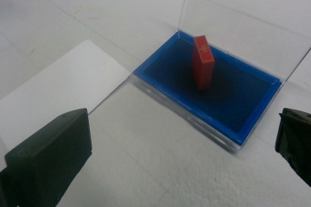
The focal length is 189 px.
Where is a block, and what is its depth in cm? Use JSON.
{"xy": [203, 63], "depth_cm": 15.4}
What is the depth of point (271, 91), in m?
0.183
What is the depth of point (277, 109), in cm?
19.0
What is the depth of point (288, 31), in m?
0.241
